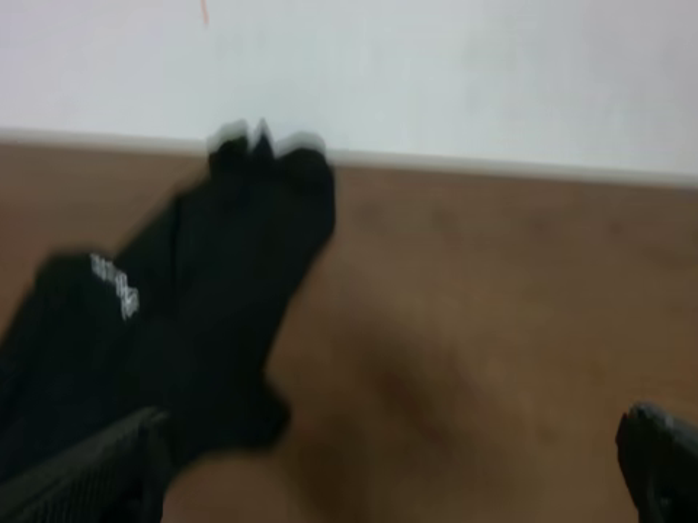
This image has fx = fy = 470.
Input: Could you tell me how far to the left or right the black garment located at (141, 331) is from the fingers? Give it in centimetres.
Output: Probably 21.3 cm to the left.
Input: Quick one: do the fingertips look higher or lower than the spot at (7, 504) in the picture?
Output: In the picture, the fingertips appear higher than the spot at (7, 504).
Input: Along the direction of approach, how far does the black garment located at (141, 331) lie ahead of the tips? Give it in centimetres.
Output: 25.3 cm in the pointing direction.
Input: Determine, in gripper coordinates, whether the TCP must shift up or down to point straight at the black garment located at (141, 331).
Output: It's down.
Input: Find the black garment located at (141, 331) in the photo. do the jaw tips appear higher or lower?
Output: In the photo, the jaw tips appear lower than the black garment located at (141, 331).
